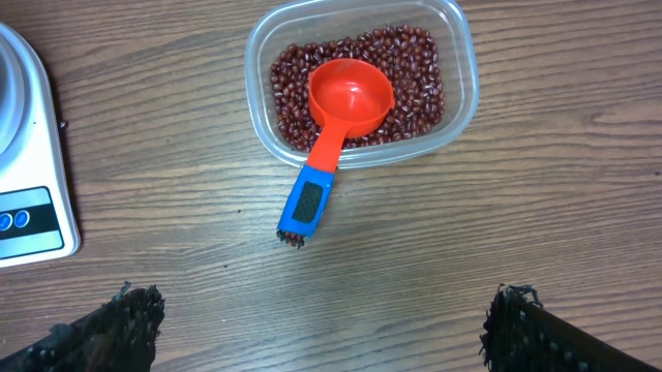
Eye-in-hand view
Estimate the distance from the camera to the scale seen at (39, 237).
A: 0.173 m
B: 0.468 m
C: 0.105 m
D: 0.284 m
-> D
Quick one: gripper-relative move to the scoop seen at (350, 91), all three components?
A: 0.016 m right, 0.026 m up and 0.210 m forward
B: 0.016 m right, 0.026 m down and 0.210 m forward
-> A
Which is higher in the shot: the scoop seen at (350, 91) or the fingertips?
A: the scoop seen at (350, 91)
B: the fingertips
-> A
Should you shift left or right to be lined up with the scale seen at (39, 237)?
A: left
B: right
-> A
